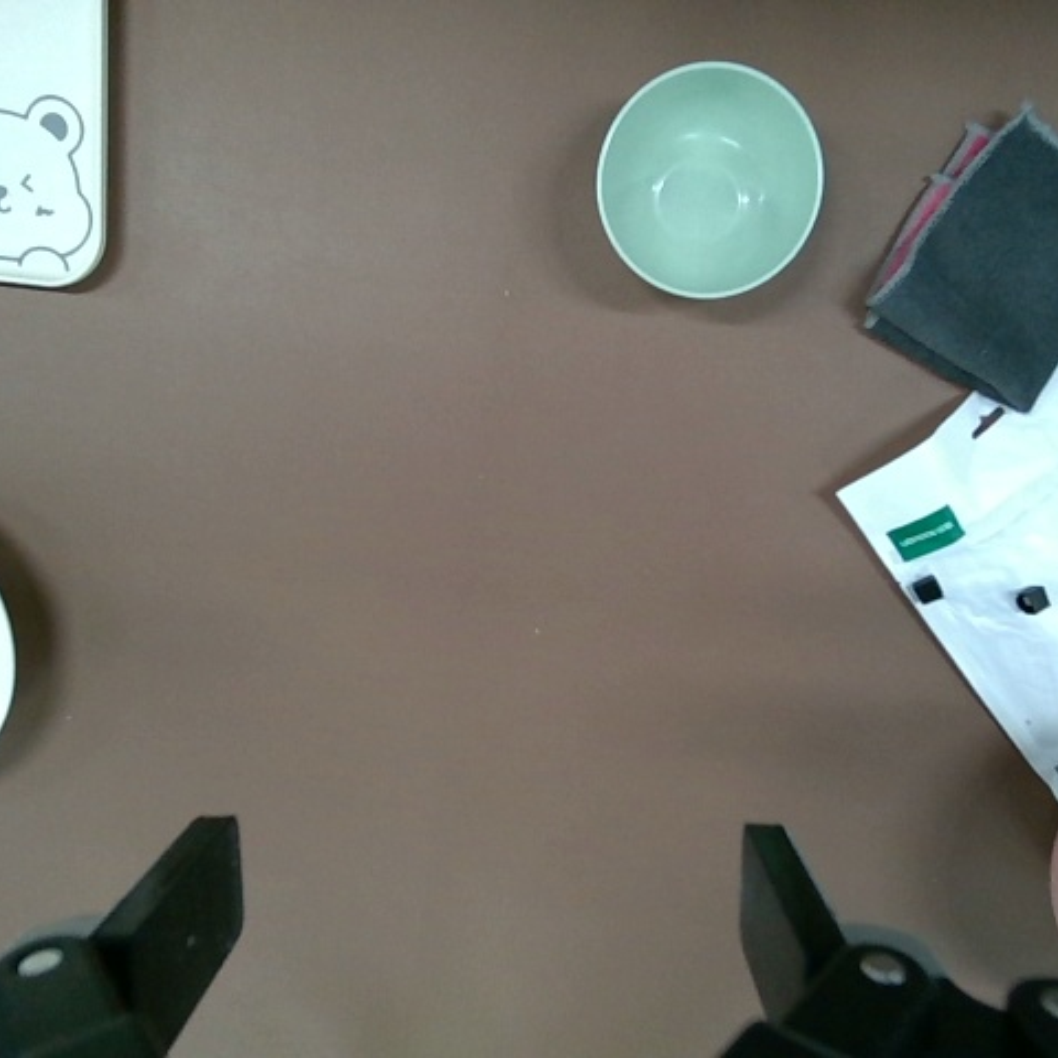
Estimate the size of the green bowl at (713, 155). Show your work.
True span ≈ 12.2 cm
Edge pixels: (710, 62), (710, 298)
Apparent span = 298 − 62 = 236 px
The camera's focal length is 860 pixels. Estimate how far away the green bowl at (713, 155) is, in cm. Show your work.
Depth = focal length × true span / apparent span = 860 × 12.2 / 236 = 44.5 cm
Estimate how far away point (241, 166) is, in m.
0.514
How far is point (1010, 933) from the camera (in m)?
0.590
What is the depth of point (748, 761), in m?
0.573
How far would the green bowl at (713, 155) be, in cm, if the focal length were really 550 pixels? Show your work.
Depth = focal length × true span / apparent span = 550 × 12.2 / 236 = 28.4 cm
